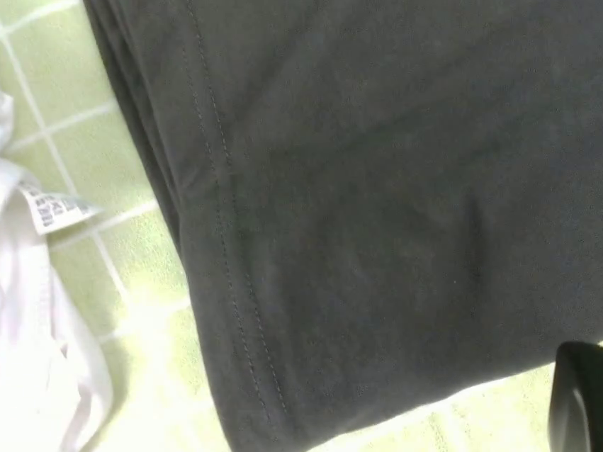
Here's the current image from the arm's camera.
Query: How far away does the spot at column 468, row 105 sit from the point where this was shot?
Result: Roughly 24.0 cm.
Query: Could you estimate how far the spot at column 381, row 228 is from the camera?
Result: Roughly 24.7 cm.
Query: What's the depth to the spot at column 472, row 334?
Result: Roughly 24.8 cm.
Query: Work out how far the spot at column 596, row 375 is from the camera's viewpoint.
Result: Roughly 9.8 cm.
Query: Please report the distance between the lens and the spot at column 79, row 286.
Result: Roughly 25.4 cm.
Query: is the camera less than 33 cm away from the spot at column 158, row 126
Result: Yes.
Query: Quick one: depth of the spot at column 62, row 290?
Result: Roughly 24.7 cm.
